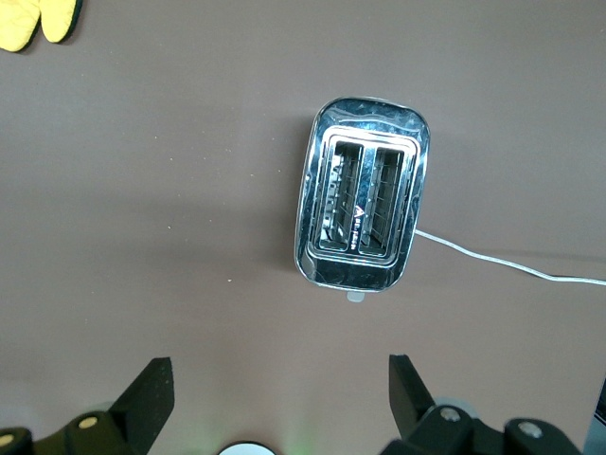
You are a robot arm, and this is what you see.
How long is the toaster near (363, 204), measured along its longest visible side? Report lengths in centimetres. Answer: 24.1
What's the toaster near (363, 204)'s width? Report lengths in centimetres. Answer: 15.2
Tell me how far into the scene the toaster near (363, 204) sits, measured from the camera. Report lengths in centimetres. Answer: 46.0
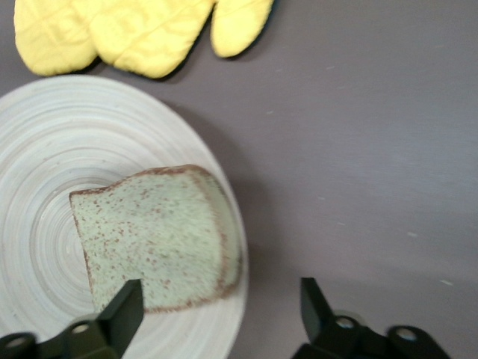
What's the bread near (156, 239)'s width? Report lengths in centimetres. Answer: 11.8
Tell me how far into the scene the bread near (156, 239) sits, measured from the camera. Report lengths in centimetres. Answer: 20.6
